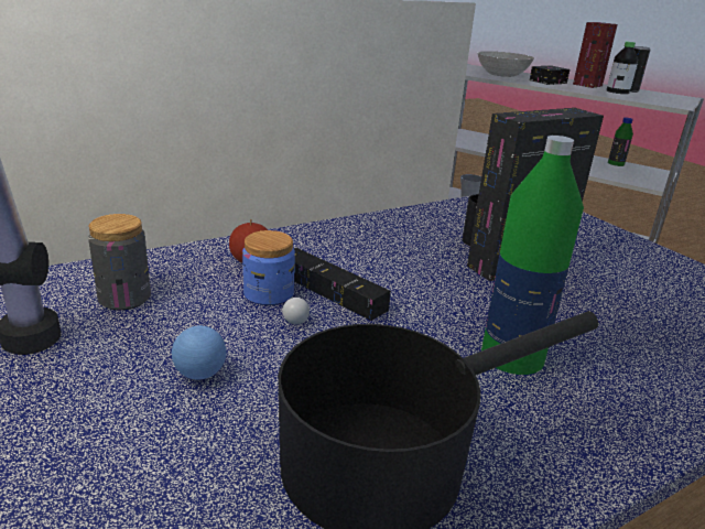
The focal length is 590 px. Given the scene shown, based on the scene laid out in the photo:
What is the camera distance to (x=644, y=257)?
1175 millimetres

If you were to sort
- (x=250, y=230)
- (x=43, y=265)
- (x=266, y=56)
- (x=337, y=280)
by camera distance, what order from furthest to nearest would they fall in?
(x=266, y=56) > (x=250, y=230) > (x=337, y=280) > (x=43, y=265)

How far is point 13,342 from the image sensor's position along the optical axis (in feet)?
2.491

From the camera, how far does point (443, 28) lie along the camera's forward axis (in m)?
1.551

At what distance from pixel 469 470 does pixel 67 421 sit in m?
0.451

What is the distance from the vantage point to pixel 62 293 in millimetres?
915

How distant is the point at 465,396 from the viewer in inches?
24.52

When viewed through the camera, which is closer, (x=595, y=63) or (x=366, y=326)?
(x=366, y=326)

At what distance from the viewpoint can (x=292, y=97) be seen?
141.3 cm

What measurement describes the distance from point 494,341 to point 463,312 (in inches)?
5.55

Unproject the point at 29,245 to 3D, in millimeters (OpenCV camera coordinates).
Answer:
(-401, -24, 737)

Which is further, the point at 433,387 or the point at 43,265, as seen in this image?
the point at 43,265

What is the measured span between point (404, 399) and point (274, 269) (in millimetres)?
297

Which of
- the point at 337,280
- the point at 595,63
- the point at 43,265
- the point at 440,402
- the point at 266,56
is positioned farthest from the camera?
the point at 595,63

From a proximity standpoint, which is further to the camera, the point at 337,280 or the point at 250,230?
the point at 250,230

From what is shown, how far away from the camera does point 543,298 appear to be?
74.8cm

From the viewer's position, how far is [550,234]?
0.709 metres

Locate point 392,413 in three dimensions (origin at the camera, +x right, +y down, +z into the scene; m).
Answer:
(0.048, 0.178, 0.709)

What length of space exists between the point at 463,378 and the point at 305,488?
197 millimetres

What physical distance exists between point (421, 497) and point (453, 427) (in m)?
0.130

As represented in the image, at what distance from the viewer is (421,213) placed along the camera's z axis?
4.309ft

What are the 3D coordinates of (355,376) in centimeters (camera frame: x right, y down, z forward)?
(0.3, 13.2, 70.3)

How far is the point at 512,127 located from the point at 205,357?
1.900ft
